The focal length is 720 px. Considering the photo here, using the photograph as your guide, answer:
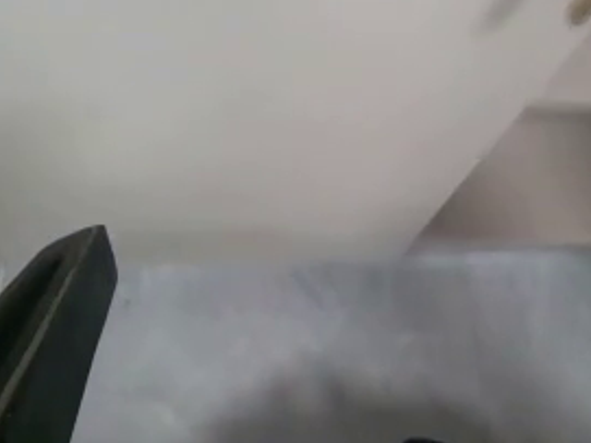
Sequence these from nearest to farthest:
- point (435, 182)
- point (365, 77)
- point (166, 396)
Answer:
point (365, 77) → point (435, 182) → point (166, 396)

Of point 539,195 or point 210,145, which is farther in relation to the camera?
point 539,195

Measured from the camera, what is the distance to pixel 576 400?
857mm

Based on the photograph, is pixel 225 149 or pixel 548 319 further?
pixel 548 319

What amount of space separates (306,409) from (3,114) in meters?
0.497

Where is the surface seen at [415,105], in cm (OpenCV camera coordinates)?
(7.9, -7.5, 46.9)

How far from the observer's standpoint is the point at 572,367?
874 mm

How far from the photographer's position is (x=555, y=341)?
34.80 inches

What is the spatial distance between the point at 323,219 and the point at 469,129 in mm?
179

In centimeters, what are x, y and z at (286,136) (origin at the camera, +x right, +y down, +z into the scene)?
(-0.5, -5.7, 49.3)

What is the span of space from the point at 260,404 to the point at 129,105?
0.456 metres

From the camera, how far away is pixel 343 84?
437mm

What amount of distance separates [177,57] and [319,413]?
0.518m

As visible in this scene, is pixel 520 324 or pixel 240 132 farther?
pixel 520 324

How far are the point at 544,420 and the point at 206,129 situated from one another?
59.7 cm

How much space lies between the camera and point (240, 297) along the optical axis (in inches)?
33.12

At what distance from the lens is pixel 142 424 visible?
2.536 feet

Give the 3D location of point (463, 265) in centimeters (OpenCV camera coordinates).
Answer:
(21.7, 5.7, 90.5)

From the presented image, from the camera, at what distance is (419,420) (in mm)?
821

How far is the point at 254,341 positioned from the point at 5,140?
42.5cm

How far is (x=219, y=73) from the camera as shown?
41.9cm

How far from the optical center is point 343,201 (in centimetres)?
60.9

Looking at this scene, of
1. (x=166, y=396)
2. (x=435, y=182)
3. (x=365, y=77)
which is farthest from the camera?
(x=166, y=396)
